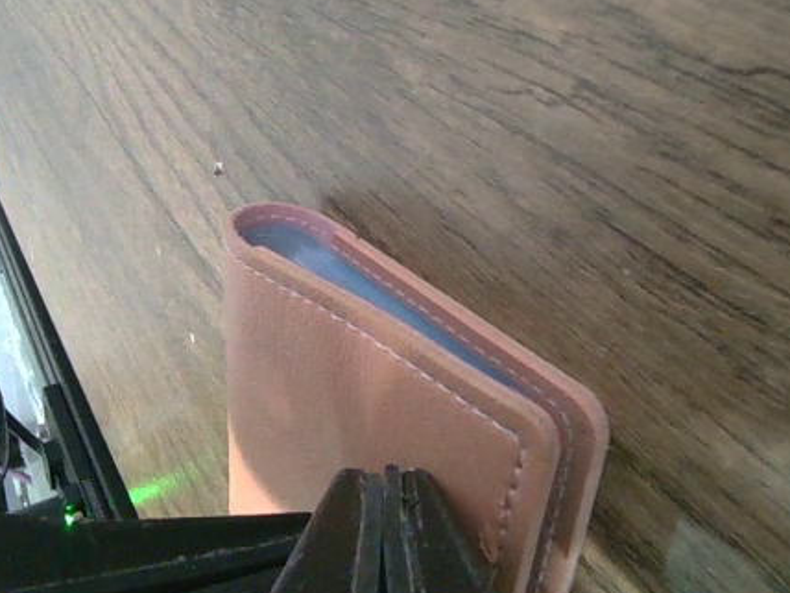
The card holder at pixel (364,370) is located 0.7 inches from the end effector's fingertips.
